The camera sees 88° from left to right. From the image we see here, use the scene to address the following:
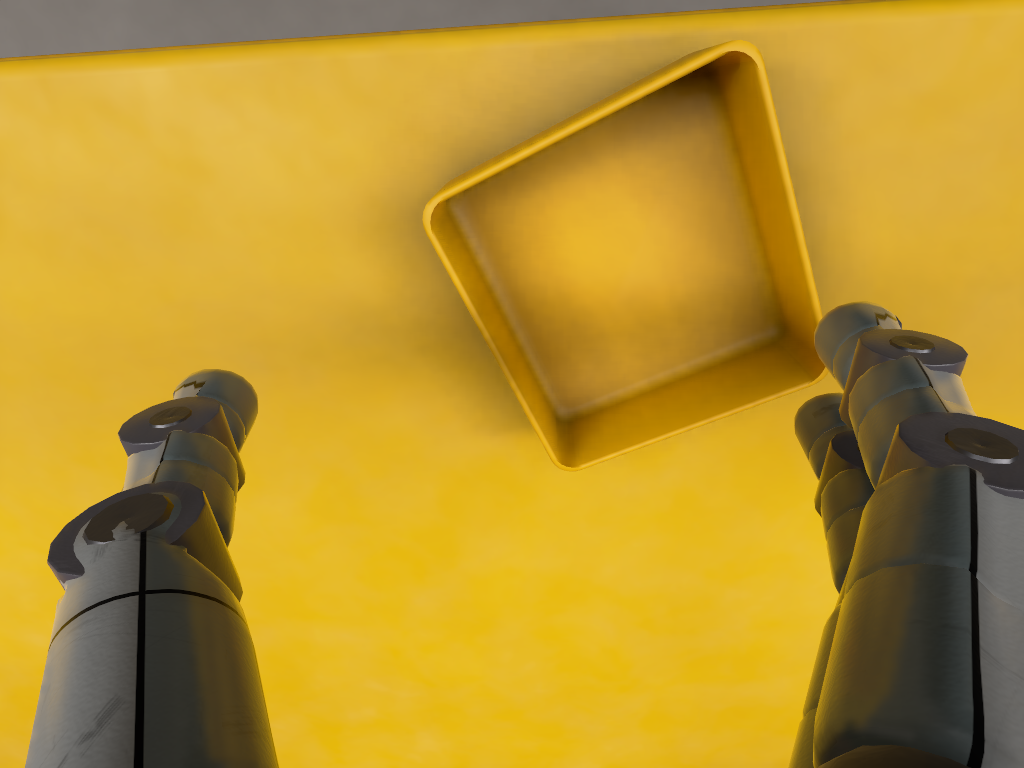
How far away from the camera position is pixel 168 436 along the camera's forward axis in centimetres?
10.0

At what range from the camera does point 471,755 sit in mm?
428

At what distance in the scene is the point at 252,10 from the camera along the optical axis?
0.812m

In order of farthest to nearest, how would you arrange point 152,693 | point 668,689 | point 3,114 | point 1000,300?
point 668,689 → point 1000,300 → point 3,114 → point 152,693

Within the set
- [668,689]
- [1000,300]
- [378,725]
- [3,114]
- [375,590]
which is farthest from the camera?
[378,725]

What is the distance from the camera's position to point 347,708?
0.402 metres

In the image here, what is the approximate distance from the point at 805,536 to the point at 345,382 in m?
0.274

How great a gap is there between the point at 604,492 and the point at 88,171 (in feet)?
0.939

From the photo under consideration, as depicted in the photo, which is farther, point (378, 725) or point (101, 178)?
point (378, 725)

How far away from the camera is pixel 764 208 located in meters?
0.204

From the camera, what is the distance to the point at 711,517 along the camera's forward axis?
304 millimetres

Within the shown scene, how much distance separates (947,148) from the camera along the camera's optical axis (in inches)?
8.33

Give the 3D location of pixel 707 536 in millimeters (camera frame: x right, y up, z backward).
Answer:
(115, -90, -311)

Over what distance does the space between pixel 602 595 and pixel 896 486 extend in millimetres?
299

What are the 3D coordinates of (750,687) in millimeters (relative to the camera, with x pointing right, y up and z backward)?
(170, -216, -377)

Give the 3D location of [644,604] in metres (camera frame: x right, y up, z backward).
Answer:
(0.085, -0.142, -0.340)

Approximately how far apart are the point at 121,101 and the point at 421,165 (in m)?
0.121

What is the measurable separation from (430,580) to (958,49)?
358 millimetres

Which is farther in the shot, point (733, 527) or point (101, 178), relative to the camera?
point (733, 527)

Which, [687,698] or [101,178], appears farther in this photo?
[687,698]

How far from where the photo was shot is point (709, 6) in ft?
2.607

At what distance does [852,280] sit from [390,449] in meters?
0.239

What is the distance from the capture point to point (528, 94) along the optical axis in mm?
207
